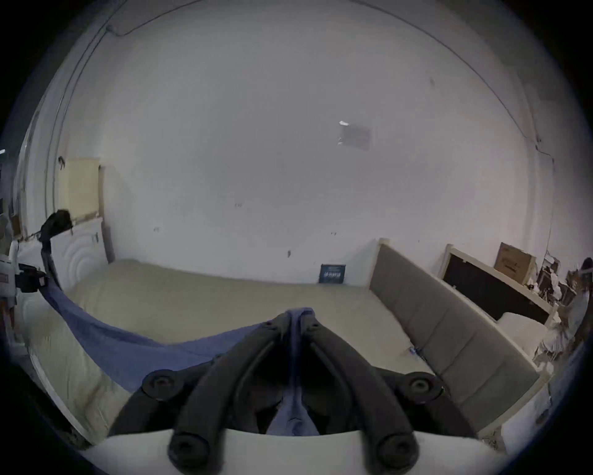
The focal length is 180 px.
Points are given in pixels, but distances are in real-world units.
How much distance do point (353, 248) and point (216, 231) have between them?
906 mm

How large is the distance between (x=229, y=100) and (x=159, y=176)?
67.3cm

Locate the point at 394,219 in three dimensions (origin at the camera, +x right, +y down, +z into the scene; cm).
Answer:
(69.8, -13.1, 112.1)

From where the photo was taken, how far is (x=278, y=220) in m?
1.059

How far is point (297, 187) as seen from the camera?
3.328 ft

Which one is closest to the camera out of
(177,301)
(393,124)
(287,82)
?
(177,301)

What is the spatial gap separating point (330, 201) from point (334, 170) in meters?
0.192

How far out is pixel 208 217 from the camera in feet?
3.321

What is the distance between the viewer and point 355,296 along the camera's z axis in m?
0.996

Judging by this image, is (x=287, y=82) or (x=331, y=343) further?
(x=287, y=82)

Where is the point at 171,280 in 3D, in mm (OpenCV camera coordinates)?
(-788, 270, 908)

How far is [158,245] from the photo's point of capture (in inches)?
40.31

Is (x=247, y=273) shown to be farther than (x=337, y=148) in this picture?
Yes

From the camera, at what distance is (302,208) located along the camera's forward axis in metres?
1.052

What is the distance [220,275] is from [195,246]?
26.1cm

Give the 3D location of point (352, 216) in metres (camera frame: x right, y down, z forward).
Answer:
(0.363, -0.137, 1.092)

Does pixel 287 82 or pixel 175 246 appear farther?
pixel 175 246

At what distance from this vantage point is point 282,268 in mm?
1146

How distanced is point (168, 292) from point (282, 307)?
649 mm

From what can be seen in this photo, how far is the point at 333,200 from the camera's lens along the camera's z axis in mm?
1053

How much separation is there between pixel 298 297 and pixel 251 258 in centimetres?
39.6

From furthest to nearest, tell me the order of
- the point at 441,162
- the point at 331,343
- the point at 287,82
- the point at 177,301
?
1. the point at 441,162
2. the point at 287,82
3. the point at 177,301
4. the point at 331,343

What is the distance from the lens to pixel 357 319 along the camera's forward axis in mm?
780
